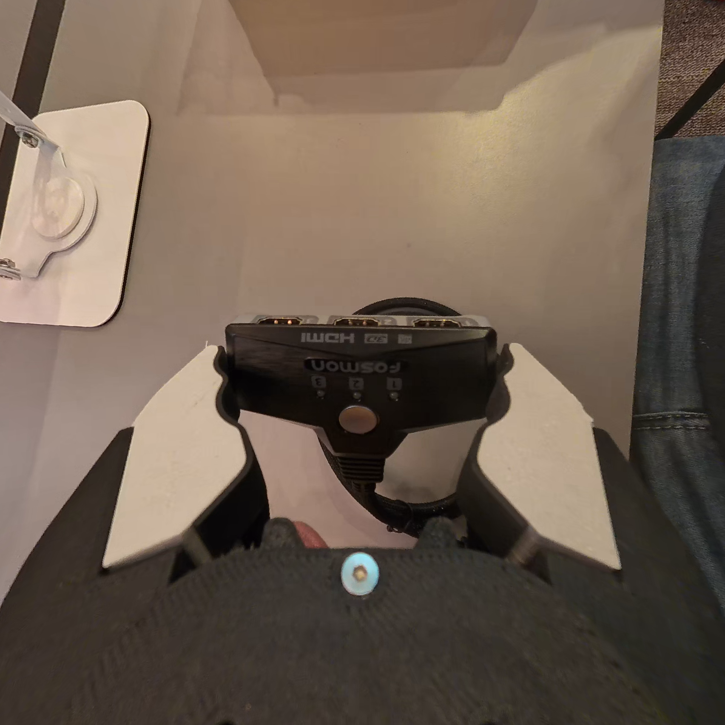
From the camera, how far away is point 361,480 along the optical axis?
0.450 feet

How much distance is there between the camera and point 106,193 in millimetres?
293

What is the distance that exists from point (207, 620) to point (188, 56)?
1.443 ft

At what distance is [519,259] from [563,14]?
0.184 m

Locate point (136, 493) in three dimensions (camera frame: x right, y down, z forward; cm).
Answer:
(-4.8, 2.8, 6.5)

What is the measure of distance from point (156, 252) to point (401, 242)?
222 millimetres

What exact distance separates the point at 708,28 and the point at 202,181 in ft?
4.646

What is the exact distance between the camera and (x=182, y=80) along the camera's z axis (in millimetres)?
292

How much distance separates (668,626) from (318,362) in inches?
3.60

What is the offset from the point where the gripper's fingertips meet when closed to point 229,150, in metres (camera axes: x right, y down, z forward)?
(-0.119, -0.178, 0.129)

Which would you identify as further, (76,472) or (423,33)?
(76,472)

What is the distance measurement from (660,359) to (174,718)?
0.292 meters

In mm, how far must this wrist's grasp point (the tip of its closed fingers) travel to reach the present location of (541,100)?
228

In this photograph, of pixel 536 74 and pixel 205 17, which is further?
pixel 205 17

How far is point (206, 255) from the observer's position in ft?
0.870

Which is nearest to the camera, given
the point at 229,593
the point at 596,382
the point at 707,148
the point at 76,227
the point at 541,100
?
the point at 229,593

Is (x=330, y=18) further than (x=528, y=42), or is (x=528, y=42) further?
(x=330, y=18)

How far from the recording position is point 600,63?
209 millimetres

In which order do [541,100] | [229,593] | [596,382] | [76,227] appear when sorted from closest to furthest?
[229,593] < [596,382] < [541,100] < [76,227]

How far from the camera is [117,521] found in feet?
0.197

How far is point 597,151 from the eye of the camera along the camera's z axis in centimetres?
20.4

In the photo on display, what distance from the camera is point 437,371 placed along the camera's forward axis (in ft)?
0.326

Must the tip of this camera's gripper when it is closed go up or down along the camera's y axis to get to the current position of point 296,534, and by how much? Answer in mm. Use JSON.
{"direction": "down", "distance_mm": 43}

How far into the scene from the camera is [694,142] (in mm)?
243

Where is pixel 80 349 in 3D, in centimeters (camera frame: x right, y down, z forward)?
(-26.4, -1.2, 28.5)

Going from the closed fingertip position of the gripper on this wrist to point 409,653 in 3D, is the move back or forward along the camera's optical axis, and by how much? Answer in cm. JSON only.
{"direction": "back", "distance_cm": 10.2}

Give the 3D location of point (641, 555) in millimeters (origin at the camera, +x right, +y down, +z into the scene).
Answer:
(50, 35, 55)
